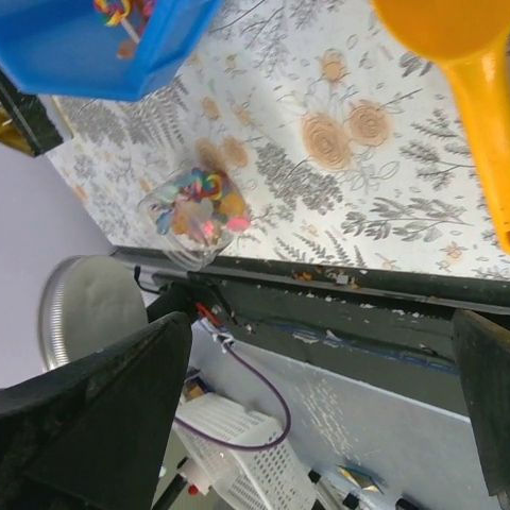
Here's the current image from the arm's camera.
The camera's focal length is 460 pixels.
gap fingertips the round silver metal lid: 15.2 centimetres.
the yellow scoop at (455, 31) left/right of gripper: Right.
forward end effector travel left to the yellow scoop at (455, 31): 8.9 centimetres.
